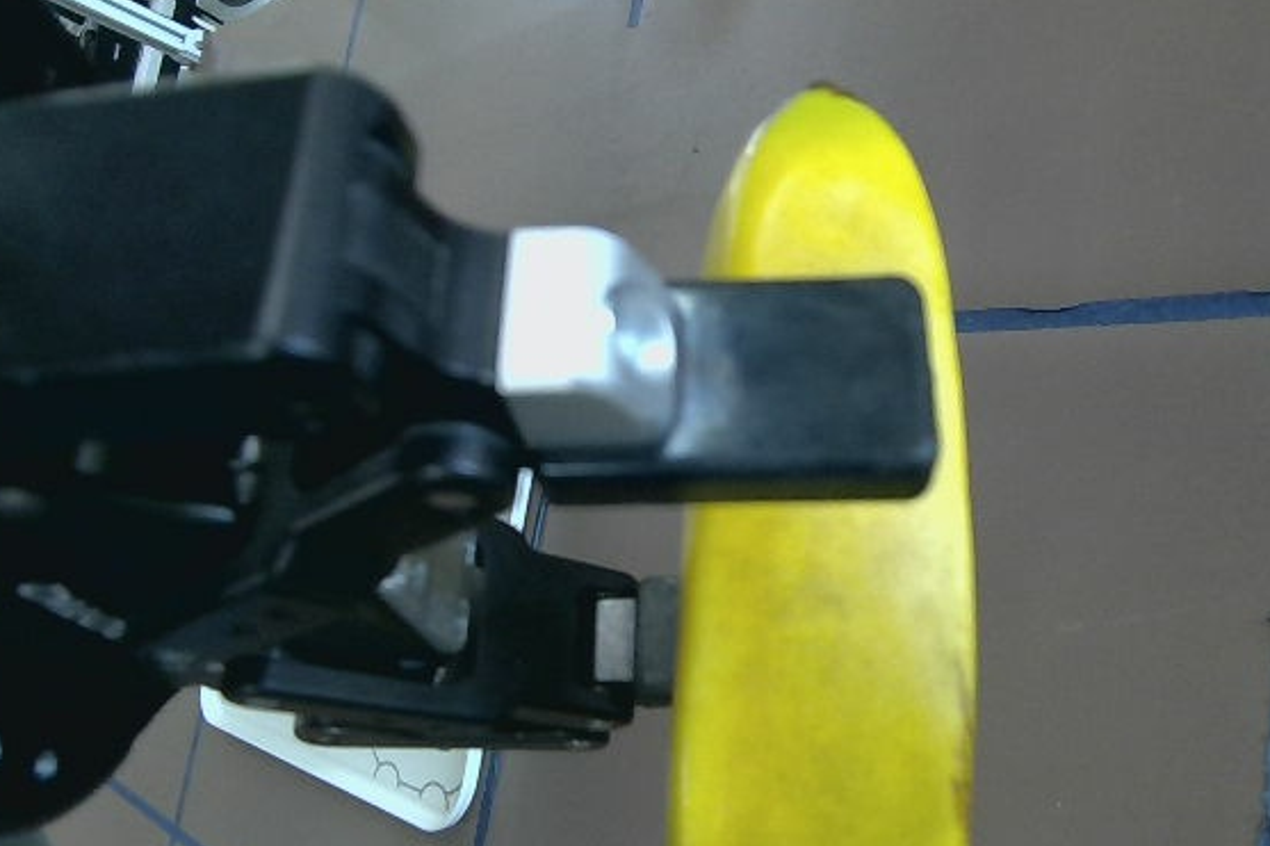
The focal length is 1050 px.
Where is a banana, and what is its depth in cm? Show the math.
Pixel: (824, 689)
Endpoints: (689, 545), (972, 557)
Size in the image = √((972 − 689)² + (557 − 545)²) = 283 px
Actual size ≈ 3.4 cm
Distance = focal length × actual size / size in the image = 1050 × 3.4 / 283 = 12.6 cm
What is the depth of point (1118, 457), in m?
0.391
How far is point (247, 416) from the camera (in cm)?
9.0
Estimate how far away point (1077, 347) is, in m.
0.411
